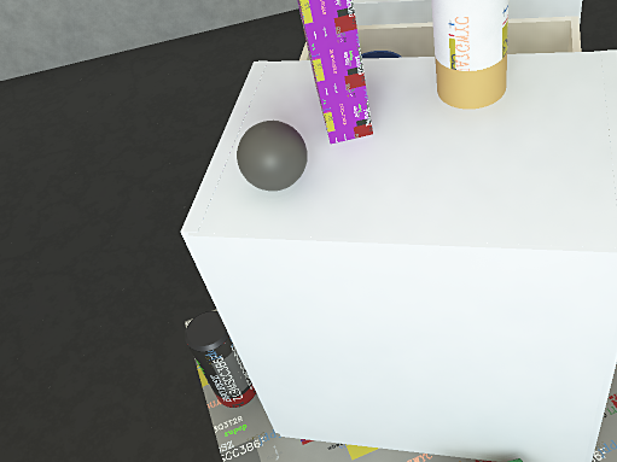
- distance camera the ball at 272,156
Report lengths in cm. Spell it out.
- Fifty-four centimetres.
- Which lies at a shorter distance from the camera: the point at 6,335 or the point at 603,386?
- The point at 603,386.
- the depth at the point at 424,164? Report lengths in cm. Spell it out.
- Fifty-seven centimetres.
- Estimate the distance that separates the ball at 272,156 and the point at 546,450. Report lengths in cm. Spell it out.
- Forty-two centimetres.
